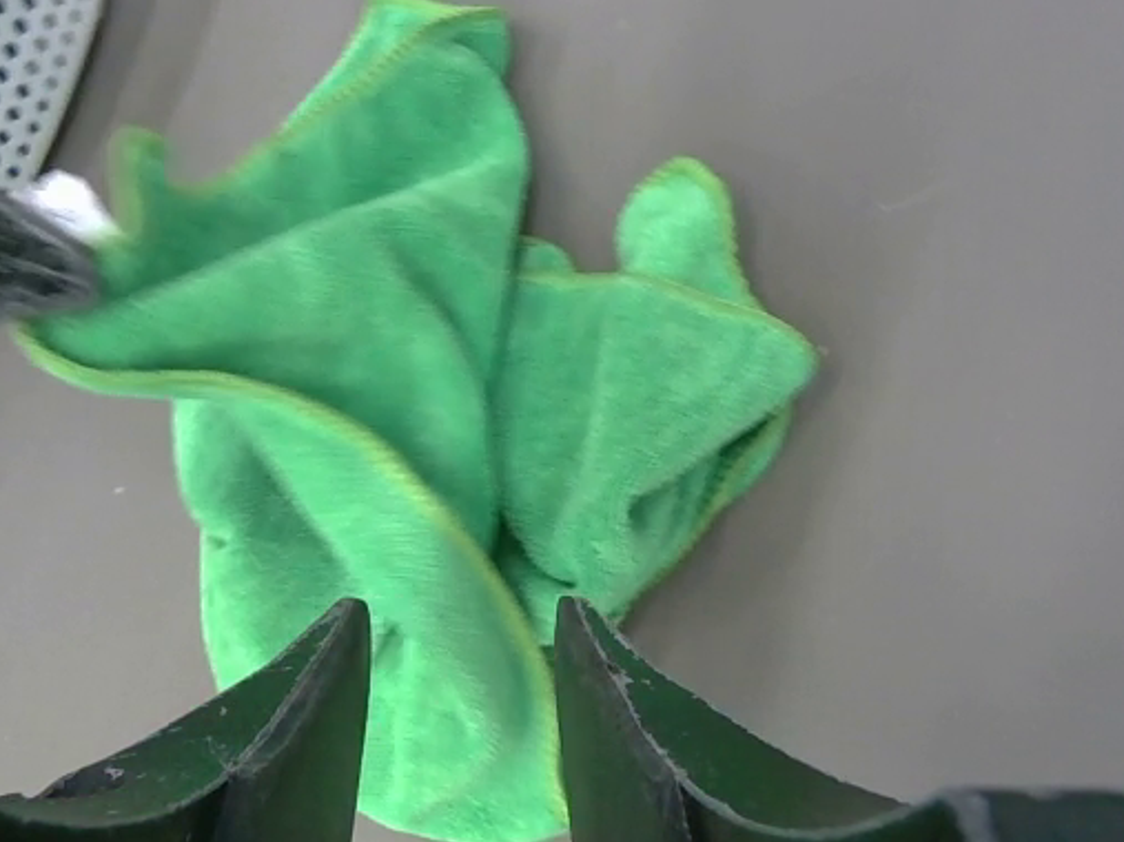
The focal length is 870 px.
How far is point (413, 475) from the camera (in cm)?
20.8
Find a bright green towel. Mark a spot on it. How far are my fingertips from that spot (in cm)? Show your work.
Where the fingertips would meet: pixel (461, 617), depth ≈ 14.9 cm
Bright green towel: pixel (435, 424), depth ≈ 22.3 cm
Ahead = object depth - fingertip depth = 22.3 - 14.9 = 7.4 cm
Right of the fingertips ≈ -0.8 cm
Down from the fingertips ≈ -3.9 cm
Total distance = √(ahead² + right² + down²) = √(7.4² + (-0.8)² + (-3.9)²) = 8.4 cm
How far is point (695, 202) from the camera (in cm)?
24.3
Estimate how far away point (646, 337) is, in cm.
22.5
